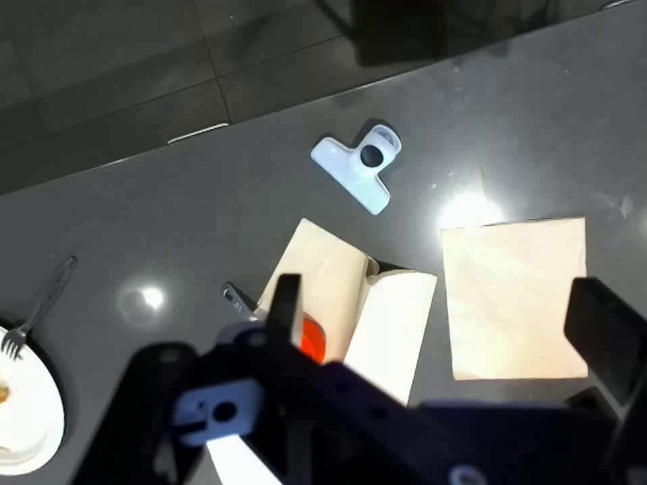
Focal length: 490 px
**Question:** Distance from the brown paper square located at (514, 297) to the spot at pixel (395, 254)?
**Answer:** 125 mm.

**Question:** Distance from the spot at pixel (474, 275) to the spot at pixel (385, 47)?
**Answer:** 916 mm.

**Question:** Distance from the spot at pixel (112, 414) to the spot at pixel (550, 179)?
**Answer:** 443 mm.

